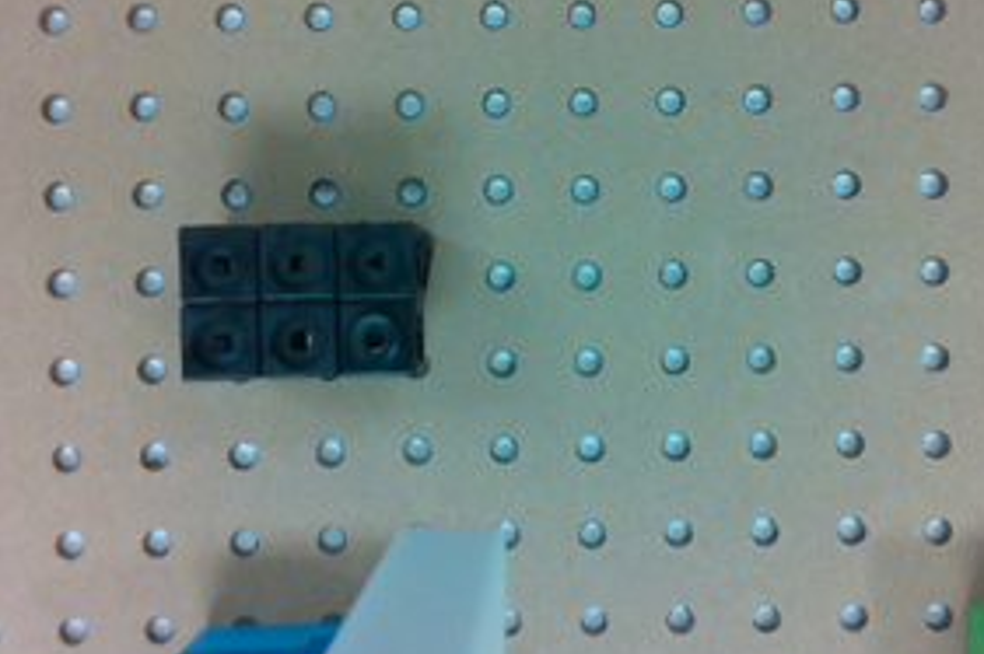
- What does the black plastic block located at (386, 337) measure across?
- 2.0 cm
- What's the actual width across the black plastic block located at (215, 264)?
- 1.9 cm
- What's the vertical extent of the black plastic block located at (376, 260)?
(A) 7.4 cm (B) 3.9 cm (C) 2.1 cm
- (B)
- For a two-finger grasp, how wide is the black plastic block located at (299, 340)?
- 1.9 cm
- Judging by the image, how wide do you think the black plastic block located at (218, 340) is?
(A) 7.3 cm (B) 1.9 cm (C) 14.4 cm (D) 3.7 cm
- (B)
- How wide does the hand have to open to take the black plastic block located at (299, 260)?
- 1.9 cm
